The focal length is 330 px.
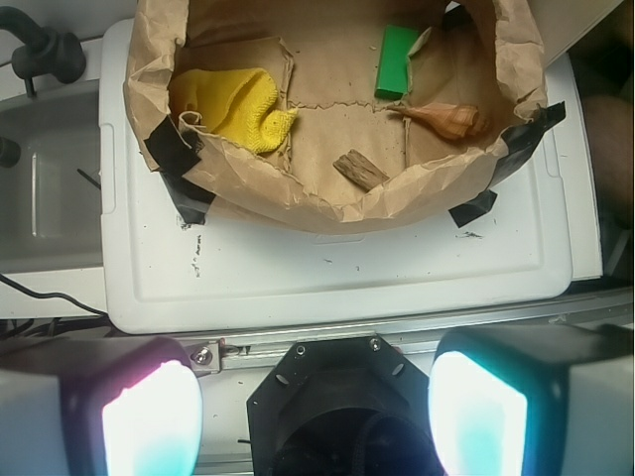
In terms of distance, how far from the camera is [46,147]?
33.0cm

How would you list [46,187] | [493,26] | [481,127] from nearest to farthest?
1. [493,26]
2. [481,127]
3. [46,187]

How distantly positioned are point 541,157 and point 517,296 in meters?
0.13

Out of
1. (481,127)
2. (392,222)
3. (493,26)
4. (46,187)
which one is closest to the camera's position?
(392,222)

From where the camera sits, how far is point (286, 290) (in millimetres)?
281

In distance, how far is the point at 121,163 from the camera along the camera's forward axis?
0.953 feet

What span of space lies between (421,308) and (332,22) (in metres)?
0.27

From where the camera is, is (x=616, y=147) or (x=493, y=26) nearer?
(x=493, y=26)

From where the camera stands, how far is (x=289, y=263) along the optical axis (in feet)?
0.93

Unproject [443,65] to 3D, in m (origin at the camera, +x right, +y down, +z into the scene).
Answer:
(0.126, -0.157, 0.281)

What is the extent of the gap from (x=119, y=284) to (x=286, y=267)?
0.15 metres

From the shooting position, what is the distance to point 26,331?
31.3cm

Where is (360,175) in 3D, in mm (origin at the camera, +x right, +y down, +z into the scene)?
(51, -58, 281)

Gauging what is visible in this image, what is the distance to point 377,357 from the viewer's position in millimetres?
258

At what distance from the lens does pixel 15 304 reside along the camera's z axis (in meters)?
0.31

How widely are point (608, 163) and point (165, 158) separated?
1.255 feet

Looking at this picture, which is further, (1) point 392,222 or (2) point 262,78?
(2) point 262,78

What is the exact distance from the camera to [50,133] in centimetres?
32.8

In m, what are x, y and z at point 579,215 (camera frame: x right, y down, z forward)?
(0.255, -0.025, 0.280)

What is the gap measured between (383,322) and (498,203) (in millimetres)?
146

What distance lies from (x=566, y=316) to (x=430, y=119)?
0.701ft

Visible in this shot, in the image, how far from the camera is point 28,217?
32.8 cm
